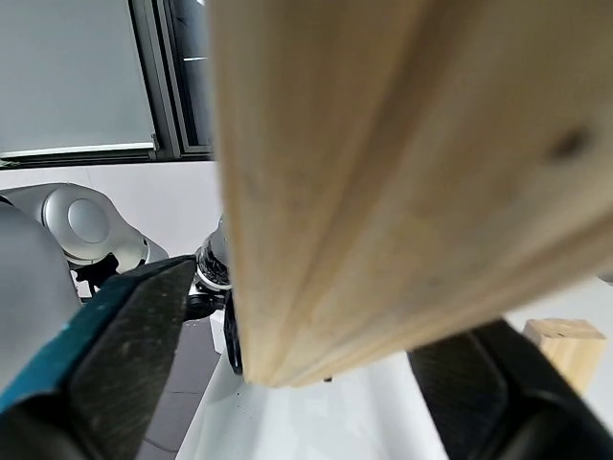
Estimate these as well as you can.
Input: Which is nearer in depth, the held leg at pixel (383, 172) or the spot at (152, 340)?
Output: The held leg at pixel (383, 172).
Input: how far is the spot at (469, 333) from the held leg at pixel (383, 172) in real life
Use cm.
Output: 3.8 centimetres.
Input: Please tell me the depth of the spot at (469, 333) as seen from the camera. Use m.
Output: 0.060 metres.
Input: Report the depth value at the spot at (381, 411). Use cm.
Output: 36.7 centimetres.
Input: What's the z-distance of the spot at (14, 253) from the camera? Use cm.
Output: 19.1 centimetres.
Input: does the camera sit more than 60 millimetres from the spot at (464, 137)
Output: No.
